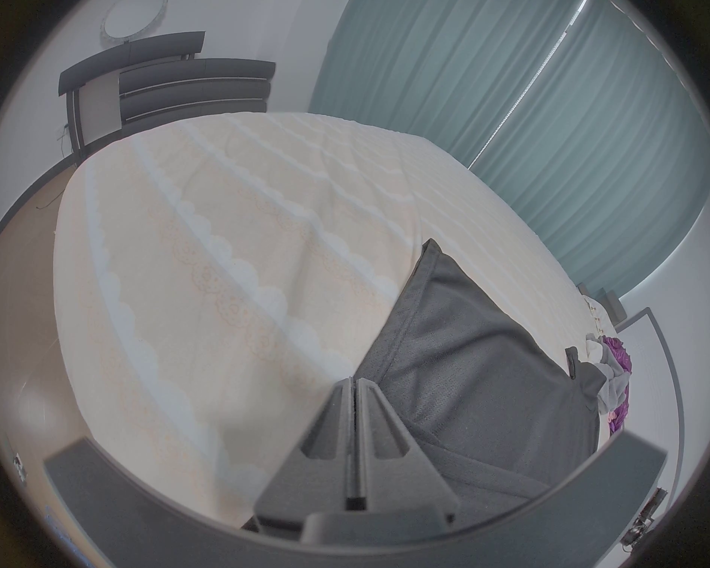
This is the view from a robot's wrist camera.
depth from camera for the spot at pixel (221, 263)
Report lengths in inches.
4.4 inches
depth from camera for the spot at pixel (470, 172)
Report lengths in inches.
33.9 inches
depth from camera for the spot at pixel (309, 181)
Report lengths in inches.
8.0 inches
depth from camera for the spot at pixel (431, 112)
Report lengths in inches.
43.3 inches
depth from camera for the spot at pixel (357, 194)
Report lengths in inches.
8.8 inches
